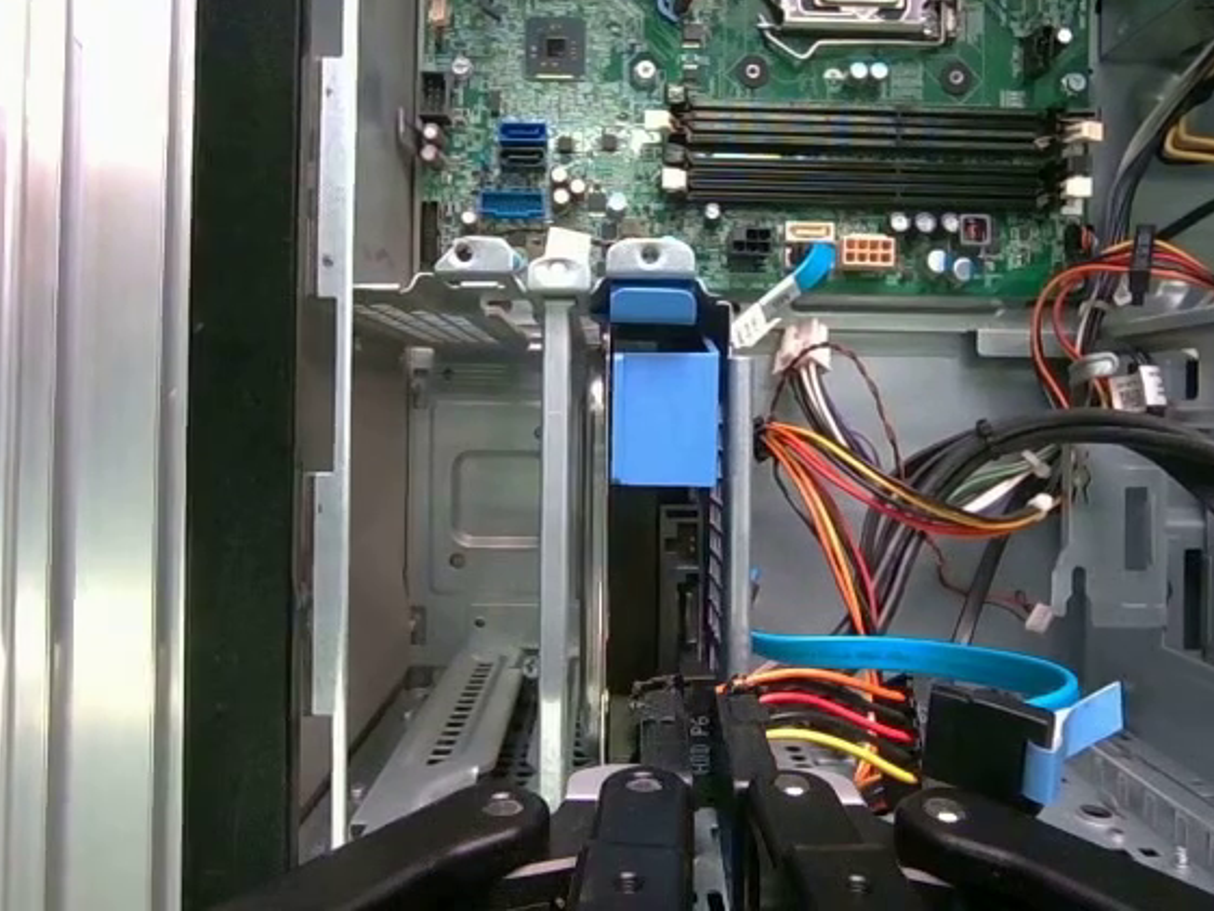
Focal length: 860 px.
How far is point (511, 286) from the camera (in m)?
0.174
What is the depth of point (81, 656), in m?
0.317
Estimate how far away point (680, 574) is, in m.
0.171
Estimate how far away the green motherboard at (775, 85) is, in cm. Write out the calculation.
Real size ≈ 24.2 cm
Endpoints: (423, 85), (1089, 85)
Size in pixels = 1089 - 423 = 666 px
Depth = focal length × real size / size in pixels = 860 × 24.2 / 666 = 31.2 cm
